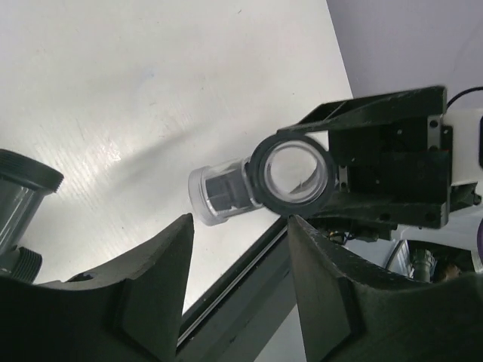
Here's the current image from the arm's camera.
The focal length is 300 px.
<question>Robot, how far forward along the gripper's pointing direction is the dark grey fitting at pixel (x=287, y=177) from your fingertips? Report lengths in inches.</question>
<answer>3.1 in</answer>
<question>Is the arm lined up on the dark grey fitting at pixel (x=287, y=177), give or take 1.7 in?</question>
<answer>no</answer>
